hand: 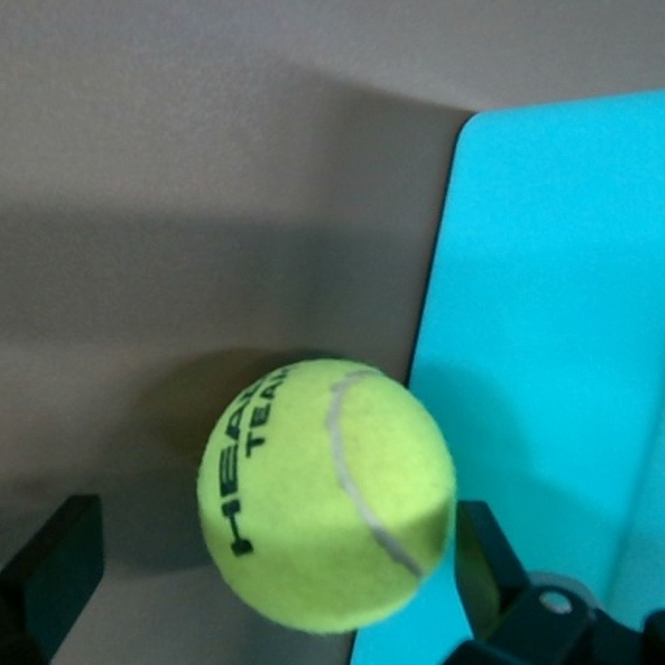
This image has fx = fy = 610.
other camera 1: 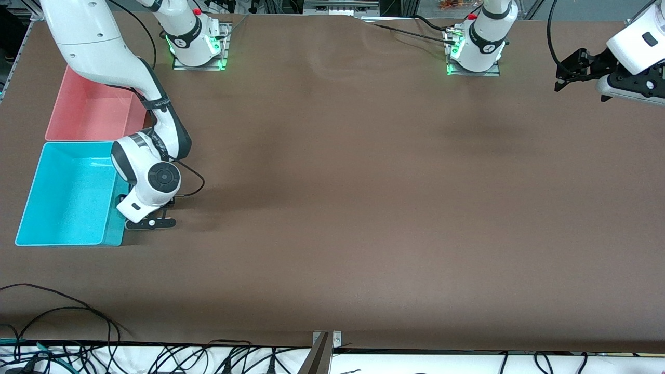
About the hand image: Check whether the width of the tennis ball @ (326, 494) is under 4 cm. No
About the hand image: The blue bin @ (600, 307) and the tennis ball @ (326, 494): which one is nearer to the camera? The tennis ball
